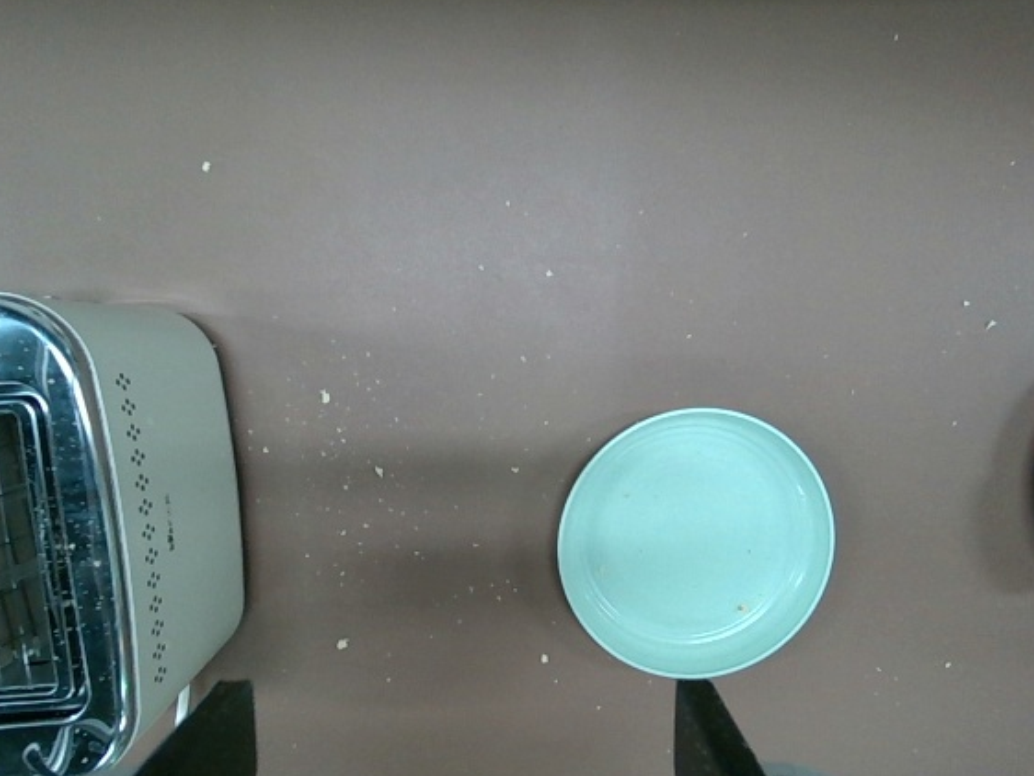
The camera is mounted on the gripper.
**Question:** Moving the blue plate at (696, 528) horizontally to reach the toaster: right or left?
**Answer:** Left.

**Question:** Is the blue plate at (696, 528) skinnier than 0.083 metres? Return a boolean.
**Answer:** False

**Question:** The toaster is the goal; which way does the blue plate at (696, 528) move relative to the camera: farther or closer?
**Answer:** Closer.

